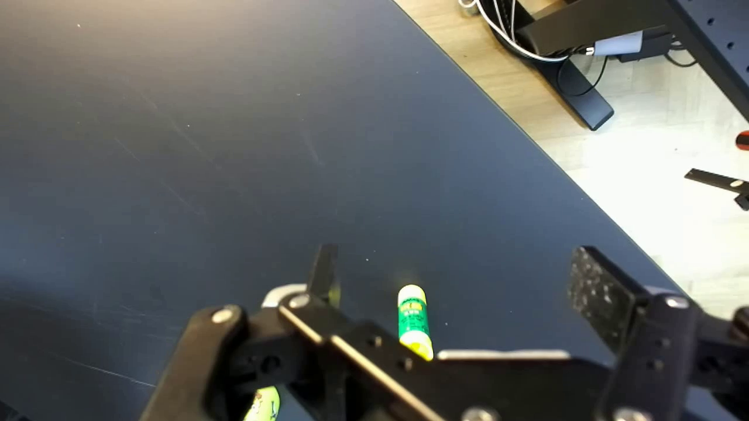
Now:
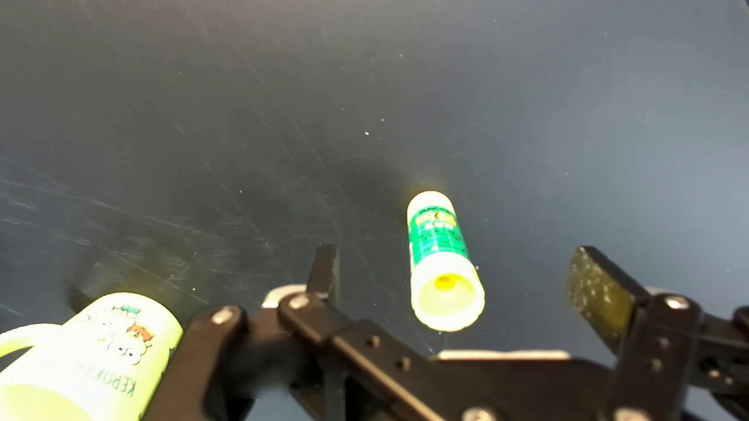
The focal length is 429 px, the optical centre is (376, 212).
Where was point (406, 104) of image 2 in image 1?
[386, 241]
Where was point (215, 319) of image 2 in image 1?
on the gripper
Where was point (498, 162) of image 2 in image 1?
[444, 262]
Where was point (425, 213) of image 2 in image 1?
[404, 303]
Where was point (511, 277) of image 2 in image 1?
[468, 325]
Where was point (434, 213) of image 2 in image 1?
[409, 303]
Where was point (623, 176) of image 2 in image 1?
[517, 259]
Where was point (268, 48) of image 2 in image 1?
[306, 225]
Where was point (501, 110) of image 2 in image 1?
[439, 235]
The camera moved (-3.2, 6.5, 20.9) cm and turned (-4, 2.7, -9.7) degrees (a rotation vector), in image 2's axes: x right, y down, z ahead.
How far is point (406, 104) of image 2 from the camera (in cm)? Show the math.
Same point in image 1: (386, 241)
Lens distortion: small
With the camera's turn undone = (386, 241) rotated by (4, -2.7, 9.7) degrees = (363, 211)
Parallax in y = 211 - 104 = 107 px
Pixels from centre = 211 - 212 = -1 px
Depth = (focal length * move down - pixels from centre * move ahead) / parallax = (429 * 6.5 - (-1) * 20.9) / 107 = (2788.5 - (-20.9)) / 107 = 2809.4 / 107 = 26.3 cm
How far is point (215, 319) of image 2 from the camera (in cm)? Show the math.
Same point in image 1: it moves with the camera, so can't triangulate
Depth by eye ~ 10.5 cm
